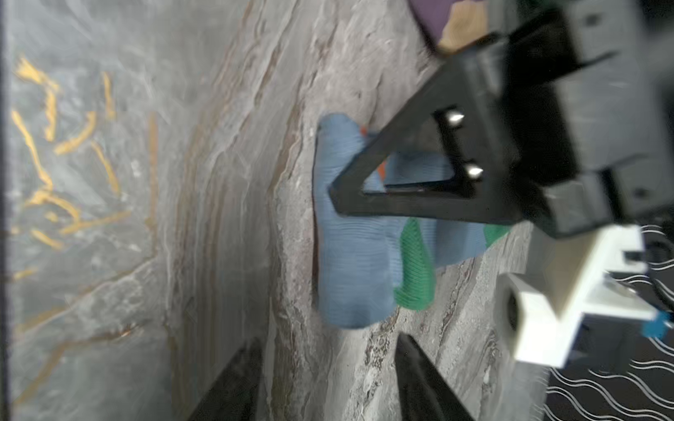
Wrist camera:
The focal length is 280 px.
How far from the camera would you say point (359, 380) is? 20.3 cm
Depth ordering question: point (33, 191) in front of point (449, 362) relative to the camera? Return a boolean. true
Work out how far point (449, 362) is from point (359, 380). 13.5 cm
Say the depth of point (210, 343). 13.0 cm
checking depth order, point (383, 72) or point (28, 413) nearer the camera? point (28, 413)
